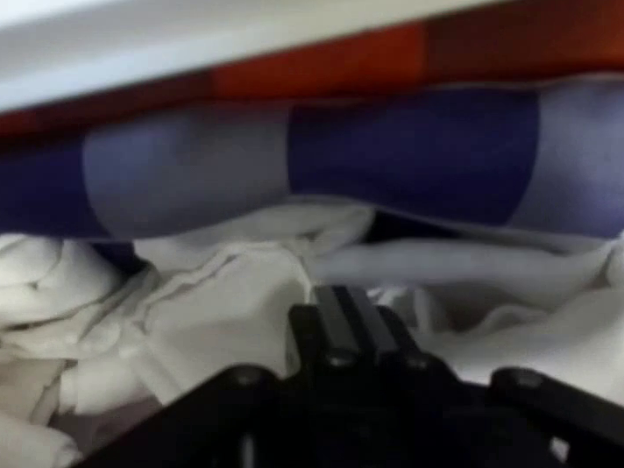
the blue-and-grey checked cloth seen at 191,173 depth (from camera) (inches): 4.9
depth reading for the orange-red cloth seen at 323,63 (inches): 4.8
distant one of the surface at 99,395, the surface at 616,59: surface at 99,395
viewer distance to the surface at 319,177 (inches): 4.9
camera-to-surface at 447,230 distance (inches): 6.6
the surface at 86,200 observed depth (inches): 5.2
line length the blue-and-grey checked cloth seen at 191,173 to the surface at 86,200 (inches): 1.0
